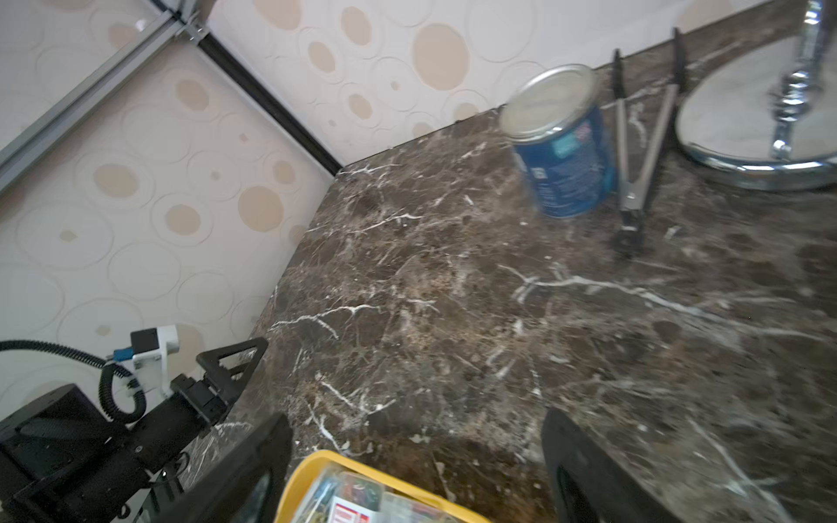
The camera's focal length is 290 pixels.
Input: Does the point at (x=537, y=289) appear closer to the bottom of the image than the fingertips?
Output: no
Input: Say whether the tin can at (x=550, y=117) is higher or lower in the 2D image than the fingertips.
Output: higher
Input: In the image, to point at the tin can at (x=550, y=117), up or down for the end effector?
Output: up
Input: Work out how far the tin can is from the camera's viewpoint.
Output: 25.1 cm
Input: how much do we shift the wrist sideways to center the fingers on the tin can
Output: 11.2 cm to the right
